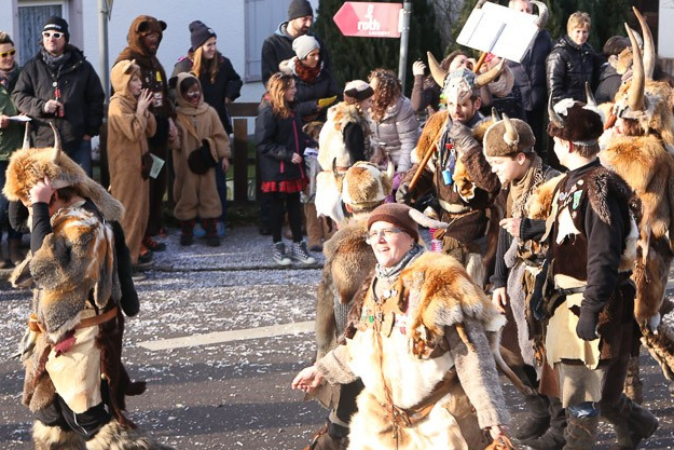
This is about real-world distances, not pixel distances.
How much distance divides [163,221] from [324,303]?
6160mm

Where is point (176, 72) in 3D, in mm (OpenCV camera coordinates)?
(-1501, -1425, 12632)

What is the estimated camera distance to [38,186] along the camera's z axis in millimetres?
6091

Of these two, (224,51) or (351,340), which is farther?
(224,51)

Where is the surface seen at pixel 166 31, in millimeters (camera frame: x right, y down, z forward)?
(-2647, -3008, 21014)

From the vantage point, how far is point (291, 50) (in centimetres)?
1326

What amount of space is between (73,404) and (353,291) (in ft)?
4.74

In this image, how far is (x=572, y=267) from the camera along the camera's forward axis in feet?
22.0

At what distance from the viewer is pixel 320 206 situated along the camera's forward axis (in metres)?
9.27

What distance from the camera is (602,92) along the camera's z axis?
12.0 metres

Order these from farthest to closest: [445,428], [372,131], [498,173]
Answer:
[372,131], [498,173], [445,428]

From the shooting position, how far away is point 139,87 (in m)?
11.5

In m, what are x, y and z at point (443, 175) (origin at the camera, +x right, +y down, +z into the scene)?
(0.67, -0.31, 8.32)

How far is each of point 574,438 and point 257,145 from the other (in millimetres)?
5647

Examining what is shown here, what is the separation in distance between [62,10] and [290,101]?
31.8ft

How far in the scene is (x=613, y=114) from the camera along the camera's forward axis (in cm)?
820

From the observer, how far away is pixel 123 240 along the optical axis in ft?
21.4

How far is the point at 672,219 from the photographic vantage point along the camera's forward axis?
8103mm

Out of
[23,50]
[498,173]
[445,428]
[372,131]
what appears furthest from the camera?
[23,50]

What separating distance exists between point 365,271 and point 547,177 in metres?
1.39

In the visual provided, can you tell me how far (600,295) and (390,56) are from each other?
52.6ft

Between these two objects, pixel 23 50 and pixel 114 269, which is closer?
pixel 114 269
